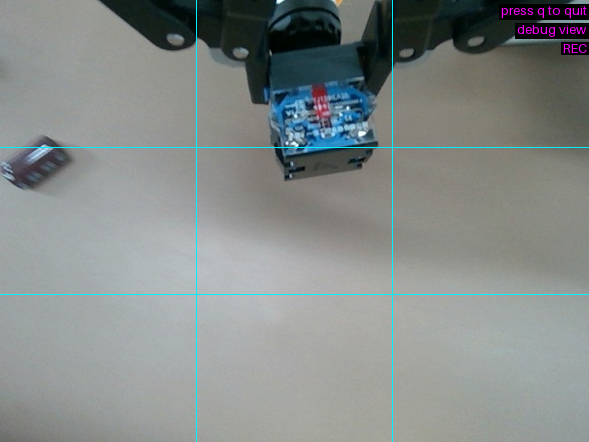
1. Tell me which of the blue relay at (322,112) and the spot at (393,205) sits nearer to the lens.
blue relay at (322,112)
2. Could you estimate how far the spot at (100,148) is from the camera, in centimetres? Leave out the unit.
38.1
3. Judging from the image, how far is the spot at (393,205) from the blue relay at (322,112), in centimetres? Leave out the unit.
30.1
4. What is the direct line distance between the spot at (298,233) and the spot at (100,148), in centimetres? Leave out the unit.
22.6
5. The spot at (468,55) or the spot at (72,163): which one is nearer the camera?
spot at (72,163)
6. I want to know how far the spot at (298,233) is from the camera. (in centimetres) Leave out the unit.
39.6
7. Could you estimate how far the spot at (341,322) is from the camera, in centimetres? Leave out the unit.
39.2
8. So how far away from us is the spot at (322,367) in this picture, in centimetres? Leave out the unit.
38.5
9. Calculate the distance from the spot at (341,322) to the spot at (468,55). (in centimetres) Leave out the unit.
34.5
